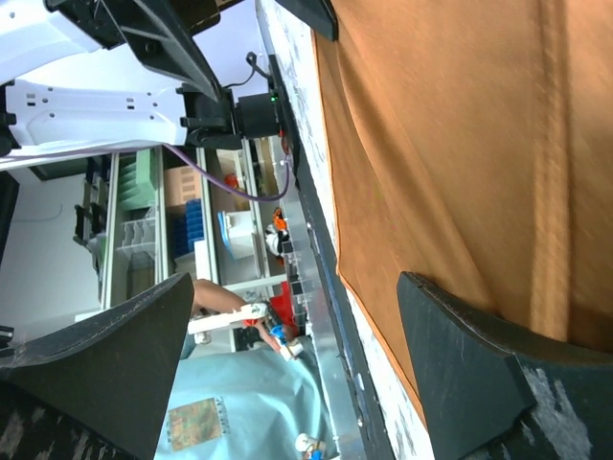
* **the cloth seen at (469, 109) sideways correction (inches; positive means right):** 1.9
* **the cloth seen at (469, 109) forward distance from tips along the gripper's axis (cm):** 0.8
